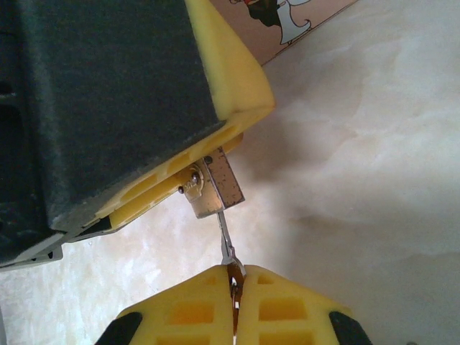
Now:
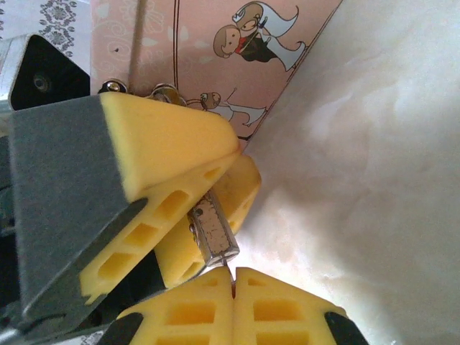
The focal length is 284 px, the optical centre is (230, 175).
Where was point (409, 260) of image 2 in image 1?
[391, 194]
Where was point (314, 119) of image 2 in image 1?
[302, 68]
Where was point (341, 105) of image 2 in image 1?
[336, 55]
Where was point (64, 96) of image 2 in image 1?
out of view
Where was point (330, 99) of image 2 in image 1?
[324, 49]
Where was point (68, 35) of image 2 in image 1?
out of view
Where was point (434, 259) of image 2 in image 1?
[416, 191]
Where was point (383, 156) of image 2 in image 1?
[376, 103]
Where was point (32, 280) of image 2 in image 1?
moved
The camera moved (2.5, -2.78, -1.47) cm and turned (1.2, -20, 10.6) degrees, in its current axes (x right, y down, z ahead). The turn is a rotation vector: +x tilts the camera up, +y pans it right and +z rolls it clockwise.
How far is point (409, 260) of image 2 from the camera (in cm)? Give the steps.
Same point in image 1: (391, 194)
Lens distortion: small
Without the rotation = (391, 194) rotated by (-1.2, 20, -10.6) degrees = (565, 156)
Disparity in x = 565 − 409 = 156 px
Pixels from centre = 565 − 230 = 335 px
Depth = (focal length × move right − pixels from centre × move ahead) / disparity = (284 × 2.5 − 335 × (-1.47)) / 156 = (710 − (-492.45)) / 156 = 1202.45 / 156 = 7.7 cm
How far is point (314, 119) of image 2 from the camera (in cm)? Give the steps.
Same point in image 1: (302, 68)
Lens distortion: small
Without the rotation = (302, 68) rotated by (-1.2, 20, -10.6) degrees = (396, 36)
Disparity in y = 36 − 119 = -83 px
Pixels from centre = 36 − 175 = -139 px
Depth = (focal length × move down − pixels from centre × move ahead) / disparity = (284 × (-2.78) − (-139) × (-1.47)) / (-83) = (-789.52 − 204.33) / (-83) = -993.85 / (-83) = 12.0 cm
